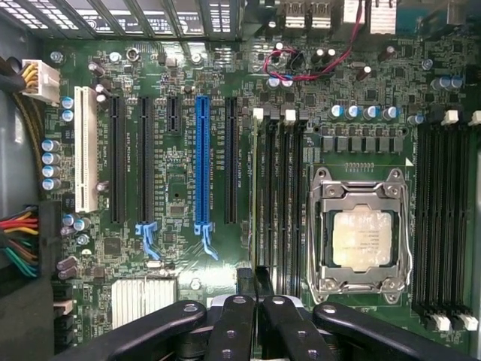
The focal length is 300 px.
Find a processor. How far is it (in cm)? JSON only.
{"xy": [363, 238], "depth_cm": 21.5}
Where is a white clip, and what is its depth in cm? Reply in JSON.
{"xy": [260, 114], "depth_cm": 20.0}
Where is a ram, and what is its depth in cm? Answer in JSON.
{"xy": [254, 195], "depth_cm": 21.3}
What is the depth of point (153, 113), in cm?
21.4
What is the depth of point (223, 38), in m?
0.210
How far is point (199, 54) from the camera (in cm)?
21.3
